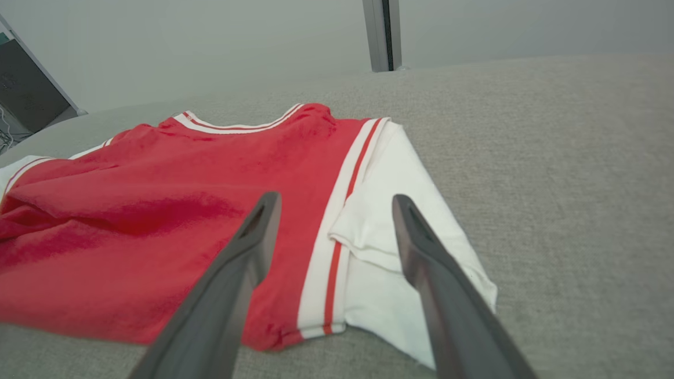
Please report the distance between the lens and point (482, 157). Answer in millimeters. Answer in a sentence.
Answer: Point (482, 157) has a depth from the camera of 173 millimeters.
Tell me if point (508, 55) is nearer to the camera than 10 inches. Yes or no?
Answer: no
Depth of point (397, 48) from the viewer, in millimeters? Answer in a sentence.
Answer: The z-distance from the camera to point (397, 48) is 555 millimeters.
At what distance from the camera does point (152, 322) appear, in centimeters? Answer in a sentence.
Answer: The camera is separated from point (152, 322) by 13.8 centimeters.
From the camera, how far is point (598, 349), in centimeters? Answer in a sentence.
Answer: Point (598, 349) sits 9.7 centimeters from the camera.
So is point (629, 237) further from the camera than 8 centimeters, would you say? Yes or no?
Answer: yes
